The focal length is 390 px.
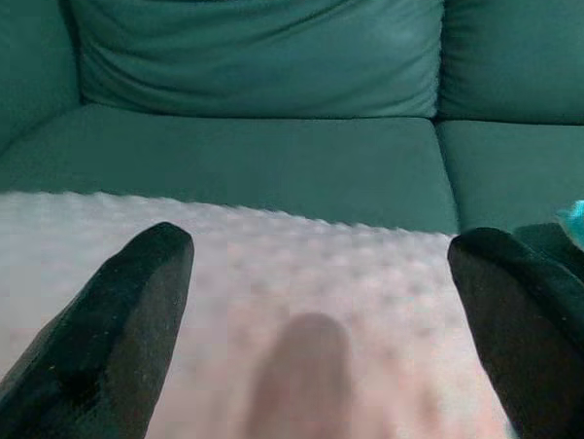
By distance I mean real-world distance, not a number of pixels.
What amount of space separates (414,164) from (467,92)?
0.527 feet

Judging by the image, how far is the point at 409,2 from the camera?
47.4cm

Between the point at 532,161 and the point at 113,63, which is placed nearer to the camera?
the point at 532,161

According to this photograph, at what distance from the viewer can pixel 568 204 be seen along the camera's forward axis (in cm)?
36.9

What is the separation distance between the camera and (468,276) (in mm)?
95

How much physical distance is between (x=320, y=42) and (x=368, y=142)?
0.446ft

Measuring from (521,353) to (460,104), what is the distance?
51.0 cm

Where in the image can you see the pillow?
[299,278]

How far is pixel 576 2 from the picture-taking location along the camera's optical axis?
0.439 metres

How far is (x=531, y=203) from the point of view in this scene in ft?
1.237

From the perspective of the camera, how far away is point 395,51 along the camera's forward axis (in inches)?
19.17

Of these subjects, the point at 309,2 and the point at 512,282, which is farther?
the point at 309,2

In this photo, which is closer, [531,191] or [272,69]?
[531,191]

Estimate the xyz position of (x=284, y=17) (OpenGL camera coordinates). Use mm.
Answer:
(-9, 239, -466)

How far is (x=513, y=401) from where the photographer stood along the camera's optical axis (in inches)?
3.06

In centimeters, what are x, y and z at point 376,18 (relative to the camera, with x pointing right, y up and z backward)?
(10.1, 23.9, -47.1)

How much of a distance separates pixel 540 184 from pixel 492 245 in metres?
0.374

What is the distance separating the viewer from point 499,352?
8.2 cm
